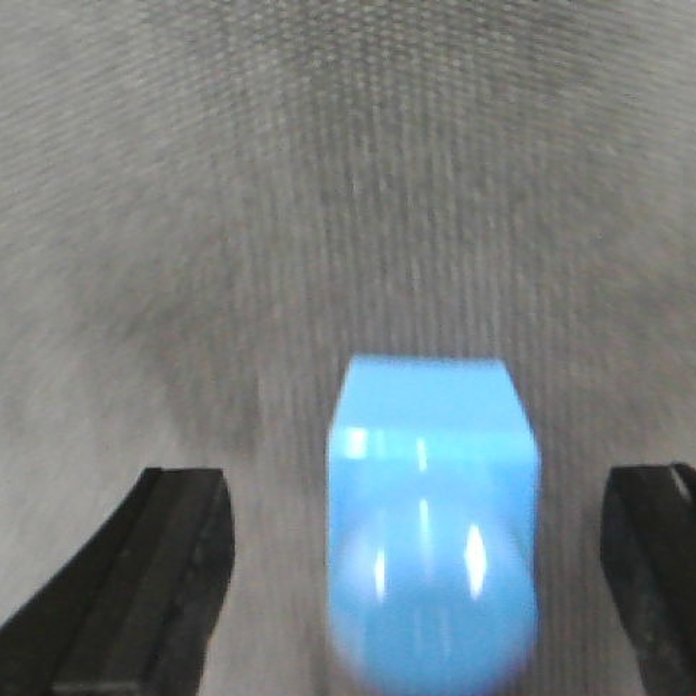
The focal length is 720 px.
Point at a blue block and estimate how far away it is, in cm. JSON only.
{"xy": [434, 453], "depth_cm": 10.0}
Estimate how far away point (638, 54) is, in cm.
12.0
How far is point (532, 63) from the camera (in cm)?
12.0
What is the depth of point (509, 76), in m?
0.121
